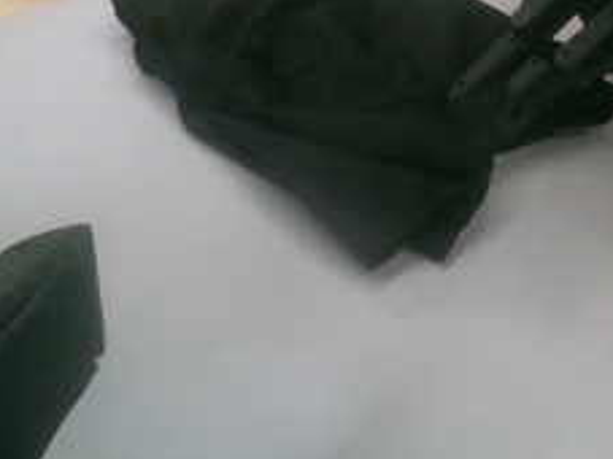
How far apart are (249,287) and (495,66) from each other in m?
0.148

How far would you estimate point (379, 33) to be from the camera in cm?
29.9

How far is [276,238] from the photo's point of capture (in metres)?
0.225

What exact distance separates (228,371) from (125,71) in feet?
0.666

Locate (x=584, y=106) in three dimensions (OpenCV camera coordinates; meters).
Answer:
(0.131, -0.058, 0.273)

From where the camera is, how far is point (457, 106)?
259 millimetres

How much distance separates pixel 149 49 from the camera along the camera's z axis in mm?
304

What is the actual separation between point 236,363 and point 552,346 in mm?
102

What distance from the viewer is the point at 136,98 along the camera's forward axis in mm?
298

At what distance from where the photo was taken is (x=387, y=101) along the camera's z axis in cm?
26.5

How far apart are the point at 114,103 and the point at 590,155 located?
0.230 meters

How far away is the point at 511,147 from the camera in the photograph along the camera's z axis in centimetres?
26.4

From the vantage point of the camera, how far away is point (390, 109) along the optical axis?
259mm

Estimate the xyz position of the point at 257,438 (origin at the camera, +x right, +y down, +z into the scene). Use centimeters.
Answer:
(-1.4, 5.9, 16.8)

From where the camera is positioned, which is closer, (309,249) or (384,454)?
(384,454)

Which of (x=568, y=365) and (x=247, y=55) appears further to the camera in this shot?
(x=247, y=55)

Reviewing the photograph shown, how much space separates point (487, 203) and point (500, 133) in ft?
0.119

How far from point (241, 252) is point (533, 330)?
0.105 meters

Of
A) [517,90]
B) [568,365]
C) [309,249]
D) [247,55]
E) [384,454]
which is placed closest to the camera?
[384,454]

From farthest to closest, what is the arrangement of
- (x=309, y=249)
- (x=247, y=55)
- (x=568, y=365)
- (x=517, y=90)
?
(x=247, y=55) > (x=517, y=90) > (x=309, y=249) > (x=568, y=365)

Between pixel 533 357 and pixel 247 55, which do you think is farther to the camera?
pixel 247 55

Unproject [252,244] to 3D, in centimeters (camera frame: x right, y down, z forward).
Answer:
(-2.1, 0.5, 22.3)

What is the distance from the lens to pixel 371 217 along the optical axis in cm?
22.2
